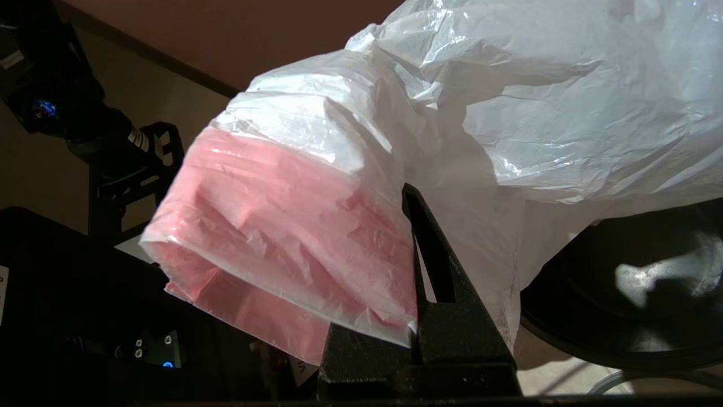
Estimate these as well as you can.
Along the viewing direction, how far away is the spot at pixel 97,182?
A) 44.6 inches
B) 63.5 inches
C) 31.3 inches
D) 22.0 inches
D)
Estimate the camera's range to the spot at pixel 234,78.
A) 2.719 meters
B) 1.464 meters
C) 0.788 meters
C)
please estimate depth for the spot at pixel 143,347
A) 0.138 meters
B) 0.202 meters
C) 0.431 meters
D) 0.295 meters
C)
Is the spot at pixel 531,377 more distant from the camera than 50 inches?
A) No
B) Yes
A)
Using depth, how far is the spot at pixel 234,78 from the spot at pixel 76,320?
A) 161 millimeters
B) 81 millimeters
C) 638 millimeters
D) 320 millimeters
C)
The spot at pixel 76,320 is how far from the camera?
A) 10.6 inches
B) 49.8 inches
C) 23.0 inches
A)
